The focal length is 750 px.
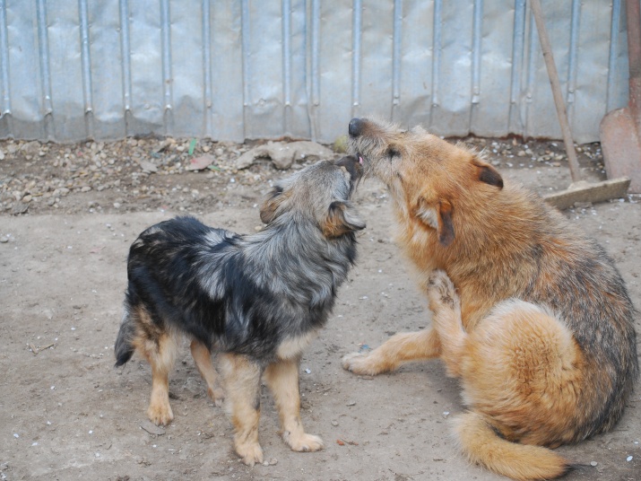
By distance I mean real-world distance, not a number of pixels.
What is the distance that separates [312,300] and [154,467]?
144 centimetres

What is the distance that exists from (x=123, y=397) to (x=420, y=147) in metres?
2.80

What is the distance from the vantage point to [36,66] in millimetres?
9027

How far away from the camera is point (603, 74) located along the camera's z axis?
30.1 ft

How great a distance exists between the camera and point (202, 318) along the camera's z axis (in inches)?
194

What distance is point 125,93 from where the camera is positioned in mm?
9155

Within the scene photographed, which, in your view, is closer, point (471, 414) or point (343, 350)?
point (471, 414)

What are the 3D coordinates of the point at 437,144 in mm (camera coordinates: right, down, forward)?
(836, -679, 5357)

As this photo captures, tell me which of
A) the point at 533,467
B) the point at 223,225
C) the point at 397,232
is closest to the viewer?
the point at 533,467

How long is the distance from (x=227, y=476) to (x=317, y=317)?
1136mm

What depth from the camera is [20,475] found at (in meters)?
4.64

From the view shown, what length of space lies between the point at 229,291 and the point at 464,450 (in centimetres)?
180

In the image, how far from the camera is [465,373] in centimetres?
498

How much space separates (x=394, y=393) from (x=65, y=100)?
5.80 m

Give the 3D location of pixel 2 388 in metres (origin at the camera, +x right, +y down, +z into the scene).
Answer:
(-2.31, 1.07, 5.51)

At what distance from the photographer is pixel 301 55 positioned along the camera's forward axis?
29.9ft

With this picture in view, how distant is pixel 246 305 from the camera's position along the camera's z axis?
474cm

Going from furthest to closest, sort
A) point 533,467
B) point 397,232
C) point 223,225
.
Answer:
point 223,225, point 397,232, point 533,467

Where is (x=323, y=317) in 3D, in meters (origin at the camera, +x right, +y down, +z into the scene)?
(0.02, 0.50, 4.90)

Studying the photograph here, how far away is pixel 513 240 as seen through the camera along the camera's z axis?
505cm

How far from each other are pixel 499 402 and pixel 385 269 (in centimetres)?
272

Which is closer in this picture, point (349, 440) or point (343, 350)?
point (349, 440)
